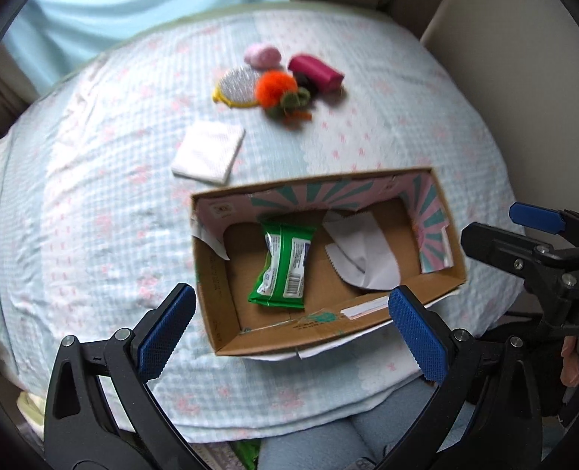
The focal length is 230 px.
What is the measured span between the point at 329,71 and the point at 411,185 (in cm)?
25.4

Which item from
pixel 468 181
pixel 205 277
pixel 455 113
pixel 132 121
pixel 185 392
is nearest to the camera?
pixel 205 277

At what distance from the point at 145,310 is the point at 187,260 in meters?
0.111

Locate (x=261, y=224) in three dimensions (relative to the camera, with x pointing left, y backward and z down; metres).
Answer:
(0.036, -0.294, -0.014)

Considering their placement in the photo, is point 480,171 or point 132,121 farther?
point 480,171

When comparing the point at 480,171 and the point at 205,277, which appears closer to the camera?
the point at 205,277

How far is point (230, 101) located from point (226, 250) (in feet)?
0.862

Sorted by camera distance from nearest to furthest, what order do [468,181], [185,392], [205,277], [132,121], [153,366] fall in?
[153,366], [205,277], [185,392], [132,121], [468,181]

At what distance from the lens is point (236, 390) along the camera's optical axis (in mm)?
279

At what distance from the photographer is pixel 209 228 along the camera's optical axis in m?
0.265

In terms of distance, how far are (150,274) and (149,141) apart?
0.235 meters

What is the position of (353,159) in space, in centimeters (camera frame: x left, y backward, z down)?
(-10.8, -36.5, -12.7)

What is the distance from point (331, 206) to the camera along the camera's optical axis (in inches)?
12.73

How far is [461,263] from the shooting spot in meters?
0.240

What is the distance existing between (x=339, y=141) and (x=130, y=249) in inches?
15.48

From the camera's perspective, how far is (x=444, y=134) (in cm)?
39.4

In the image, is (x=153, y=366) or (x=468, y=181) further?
(x=468, y=181)

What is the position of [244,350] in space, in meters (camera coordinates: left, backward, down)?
(0.044, -0.204, 0.114)

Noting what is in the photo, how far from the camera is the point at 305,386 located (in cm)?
28.8

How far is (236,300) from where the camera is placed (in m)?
0.302

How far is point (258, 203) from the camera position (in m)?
0.271

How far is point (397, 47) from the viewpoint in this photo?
43.9 cm

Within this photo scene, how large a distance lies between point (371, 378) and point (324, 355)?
3.52 inches
